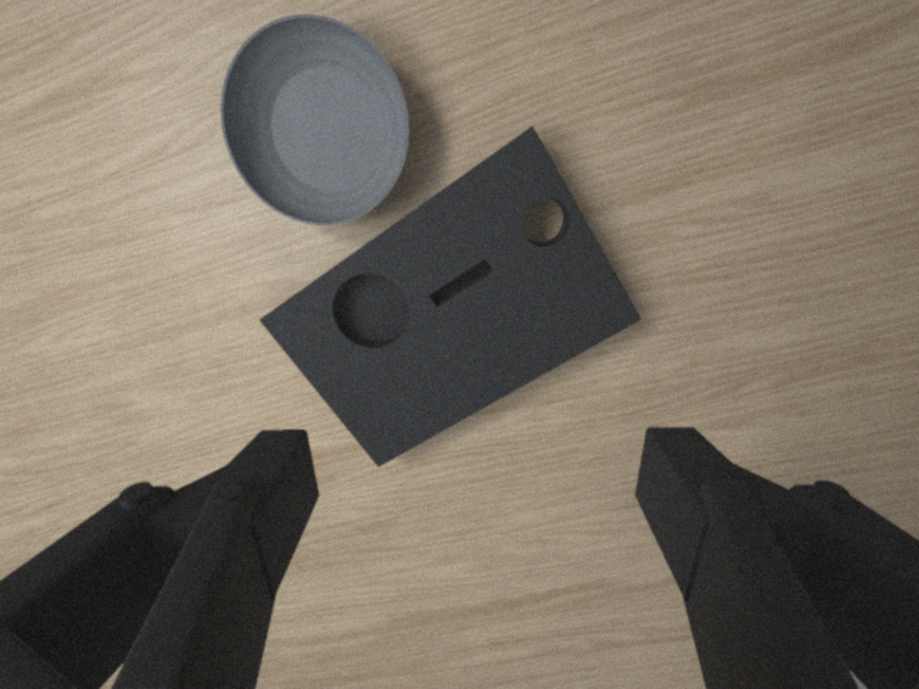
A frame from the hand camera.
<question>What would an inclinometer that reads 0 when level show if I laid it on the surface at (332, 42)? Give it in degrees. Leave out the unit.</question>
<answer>43</answer>
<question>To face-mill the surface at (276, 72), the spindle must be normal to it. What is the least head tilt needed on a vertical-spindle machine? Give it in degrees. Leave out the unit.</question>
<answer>33</answer>
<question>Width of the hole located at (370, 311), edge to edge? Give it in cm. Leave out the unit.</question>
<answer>4.3</answer>
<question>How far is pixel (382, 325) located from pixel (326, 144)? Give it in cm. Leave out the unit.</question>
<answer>10.1</answer>
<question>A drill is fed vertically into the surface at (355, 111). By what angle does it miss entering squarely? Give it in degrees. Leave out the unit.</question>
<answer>0</answer>
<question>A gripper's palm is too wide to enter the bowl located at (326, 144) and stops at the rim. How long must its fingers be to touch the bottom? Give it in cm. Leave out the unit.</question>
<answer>1.8</answer>
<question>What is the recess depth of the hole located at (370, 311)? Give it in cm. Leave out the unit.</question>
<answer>1.2</answer>
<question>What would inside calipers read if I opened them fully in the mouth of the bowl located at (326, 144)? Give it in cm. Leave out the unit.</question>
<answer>9.0</answer>
